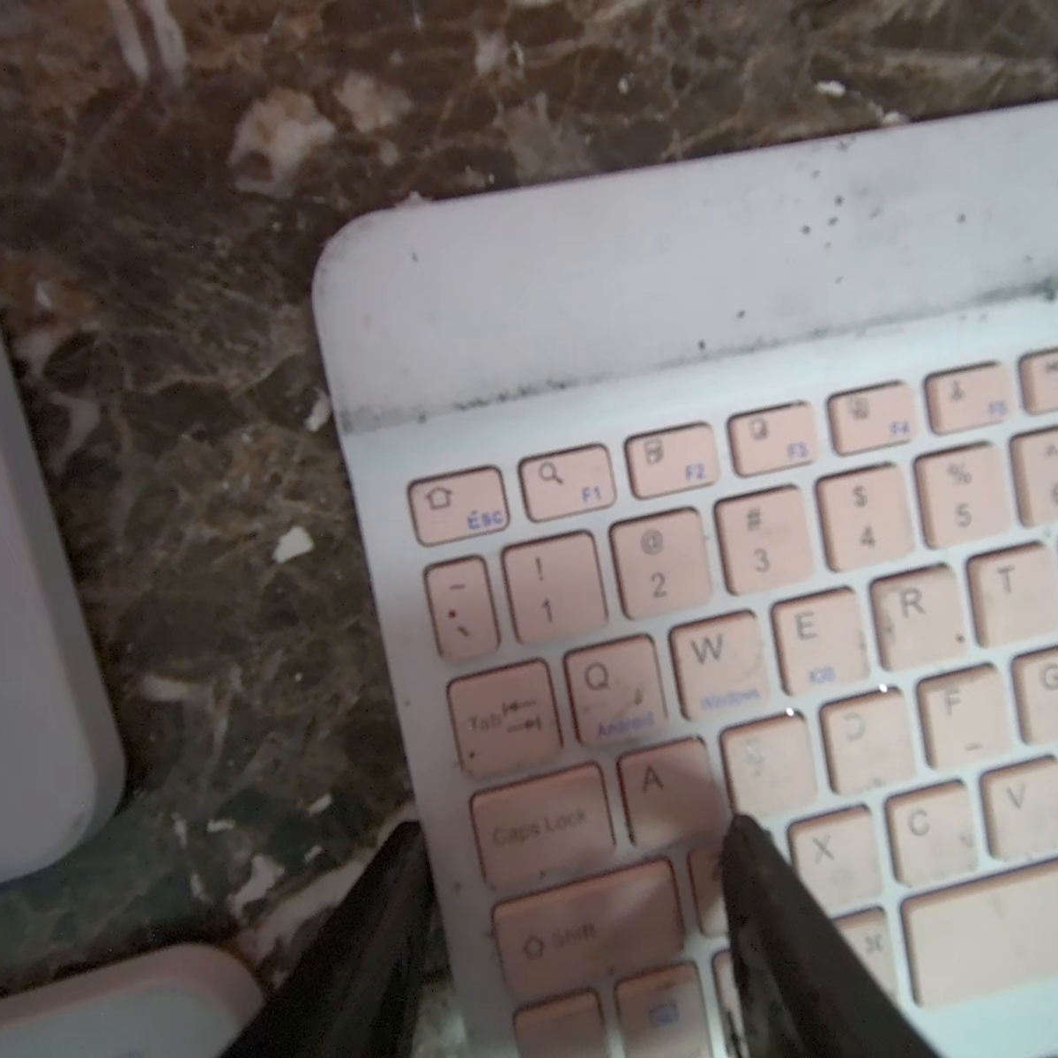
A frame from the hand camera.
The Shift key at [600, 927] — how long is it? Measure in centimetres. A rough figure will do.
Approximately 3cm.

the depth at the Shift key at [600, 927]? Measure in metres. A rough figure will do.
The depth is 0.09m.

